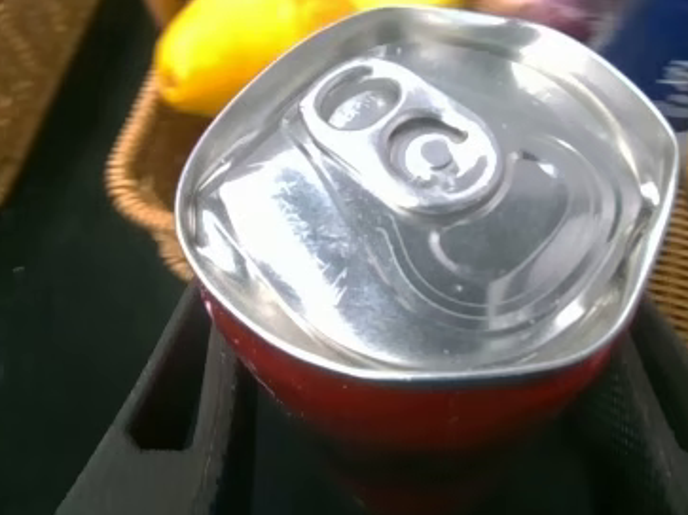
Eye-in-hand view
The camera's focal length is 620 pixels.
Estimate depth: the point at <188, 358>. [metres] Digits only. 0.105
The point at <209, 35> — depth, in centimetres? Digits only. 23.4
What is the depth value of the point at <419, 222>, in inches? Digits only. 3.3
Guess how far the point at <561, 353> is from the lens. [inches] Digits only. 3.1
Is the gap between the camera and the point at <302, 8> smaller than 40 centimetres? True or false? true
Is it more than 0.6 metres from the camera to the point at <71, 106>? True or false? false
